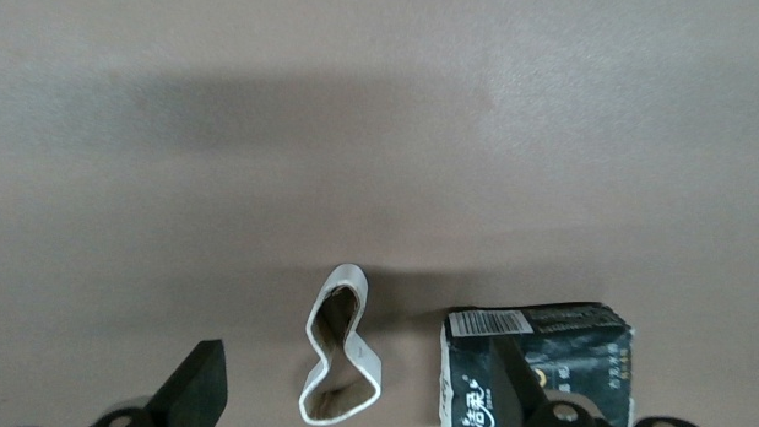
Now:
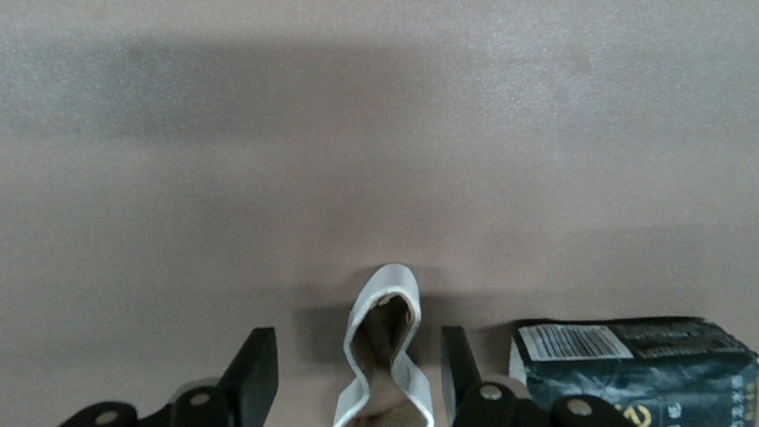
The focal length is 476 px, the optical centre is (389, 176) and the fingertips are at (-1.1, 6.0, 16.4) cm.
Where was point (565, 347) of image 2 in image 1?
[482, 326]
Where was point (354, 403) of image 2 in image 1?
[317, 376]
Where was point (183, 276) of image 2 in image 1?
[189, 264]
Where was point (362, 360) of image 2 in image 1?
[322, 339]
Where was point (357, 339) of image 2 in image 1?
[318, 323]
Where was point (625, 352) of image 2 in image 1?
[528, 328]
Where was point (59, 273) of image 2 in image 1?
[93, 261]
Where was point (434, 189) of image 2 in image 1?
[379, 201]
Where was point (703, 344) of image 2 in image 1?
[591, 321]
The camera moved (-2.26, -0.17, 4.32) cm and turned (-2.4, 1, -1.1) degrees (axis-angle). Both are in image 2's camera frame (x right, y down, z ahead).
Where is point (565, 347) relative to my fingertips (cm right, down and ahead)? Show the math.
Match in image 1: (482, 326)
Lens distortion: small
With the camera's turn undone = (482, 326) rotated by (2.4, -1, 1.1) degrees = (470, 306)
Disparity in x = 470 - 565 = -95 px
Pixels from centre = 470 - 389 = 81 px
Depth = (focal length * move right - pixels from centre * move ahead) / disparity = (476 * (-2.26) - 81 * 4.32) / (-95) = (-1075.76 - 349.92) / (-95) = -1425.68 / (-95) = 15.0 cm
Right of the camera = (x - centre x) * depth / focal length = (565 - 389) * 15.0 / 476 = 5.5 cm
Down from the camera = (y - centre y) * depth / focal length = (347 - 176) * 15.0 / 476 = 5.4 cm
From the fingertips = (right, down, depth) - fingertips = (5.5, 5.4, 15.0) - (-1.1, 6.0, 16.4) = (6.6, -0.6, -1.4) cm
Between the fingers? no
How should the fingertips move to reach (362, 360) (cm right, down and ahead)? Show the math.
Match in image 1: (322, 339)
Lens distortion: small
With the camera's turn undone = (322, 339) rotated by (2.4, -1, 1.1) degrees = (312, 316)
Disparity in x = 312 - 362 = -50 px
Pixels from centre = 312 - 389 = -77 px
Depth = (focal length * move right - pixels from centre * move ahead) / disparity = (476 * (-2.26) - (-77) * 4.32) / (-50) = (-1075.76 - (-332.64)) / (-50) = -743.12 / (-50) = 14.9 cm
Right of the camera = (x - centre x) * depth / focal length = (362 - 389) * 14.9 / 476 = -0.8 cm
Down from the camera = (y - centre y) * depth / focal length = (360 - 176) * 14.9 / 476 = 5.8 cm
From the fingertips = (right, down, depth) - fingertips = (-0.8, 5.8, 14.9) - (-1.1, 6.0, 16.4) = (0.3, -0.2, -1.5) cm
Between the fingers? yes
